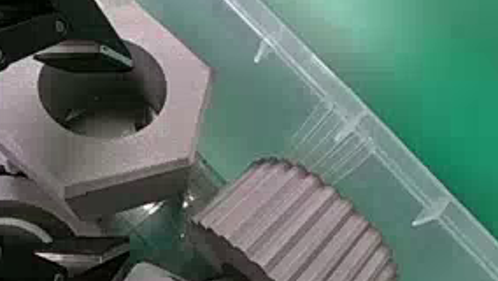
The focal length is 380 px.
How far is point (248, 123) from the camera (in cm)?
20.0
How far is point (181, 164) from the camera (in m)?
0.16
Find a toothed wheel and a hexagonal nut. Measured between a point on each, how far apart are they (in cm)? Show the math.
Toothed wheel: at (279, 229), depth ≈ 15.7 cm
Hexagonal nut: at (111, 174), depth ≈ 14.7 cm
Difference across the image ≈ 6.9 cm
Depth difference = 15.7 - 14.7 = 1.0 cm
Total distance = √(difference across the image² + depth difference²) = √(6.9² + 1.0²) = 7.0 cm
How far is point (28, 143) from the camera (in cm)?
14.3
